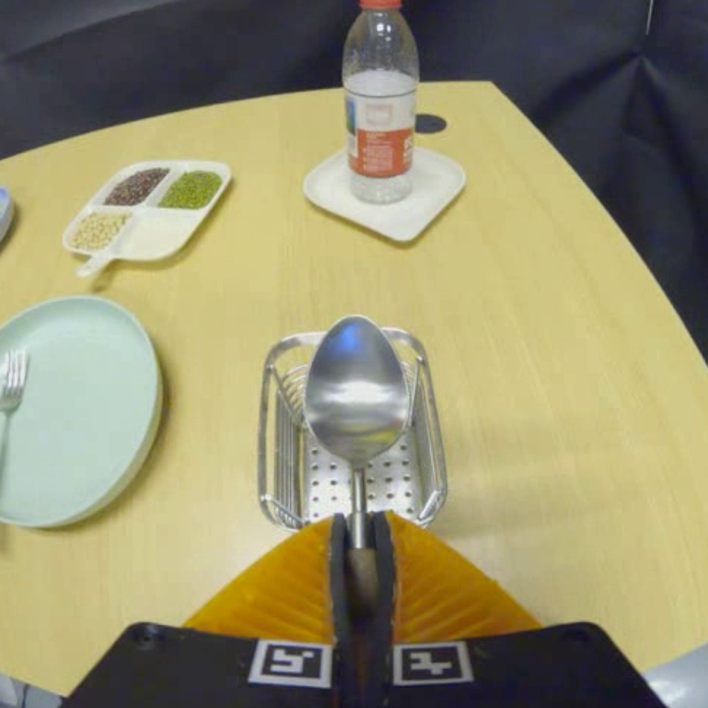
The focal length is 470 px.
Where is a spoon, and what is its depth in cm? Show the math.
Location: (356, 407)
Opposite edges: (321, 444), (412, 412)
Apparent size = √((412 - 321)² + (444 - 412)²) = 96 px
Physical size ≈ 3.3 cm
Depth = focal length · physical size / apparent size = 470 · 3.3 / 96 = 16.2 cm
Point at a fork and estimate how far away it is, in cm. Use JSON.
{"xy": [19, 356], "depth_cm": 30.5}
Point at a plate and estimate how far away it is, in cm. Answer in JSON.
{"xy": [70, 443], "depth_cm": 26.5}
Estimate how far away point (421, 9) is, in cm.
64.7
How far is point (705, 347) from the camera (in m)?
0.792
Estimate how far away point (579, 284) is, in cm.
35.6
